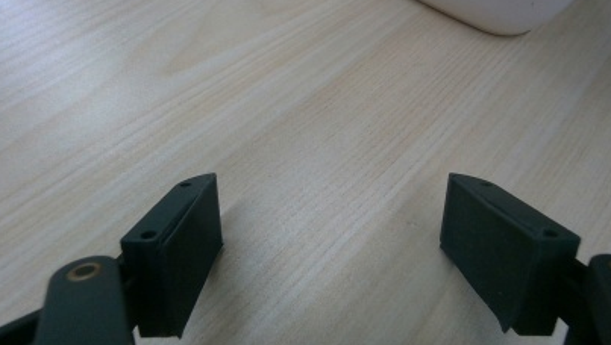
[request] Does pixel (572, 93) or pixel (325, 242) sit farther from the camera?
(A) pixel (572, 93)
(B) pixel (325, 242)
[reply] A
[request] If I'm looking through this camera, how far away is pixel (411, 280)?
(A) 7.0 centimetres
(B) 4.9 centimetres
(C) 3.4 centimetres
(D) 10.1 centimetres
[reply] D
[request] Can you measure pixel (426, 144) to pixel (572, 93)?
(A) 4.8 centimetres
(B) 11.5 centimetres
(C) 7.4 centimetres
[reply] C
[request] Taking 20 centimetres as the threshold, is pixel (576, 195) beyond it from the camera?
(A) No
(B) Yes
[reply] A
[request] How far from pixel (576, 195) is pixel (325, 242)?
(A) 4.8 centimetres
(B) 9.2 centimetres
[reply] B
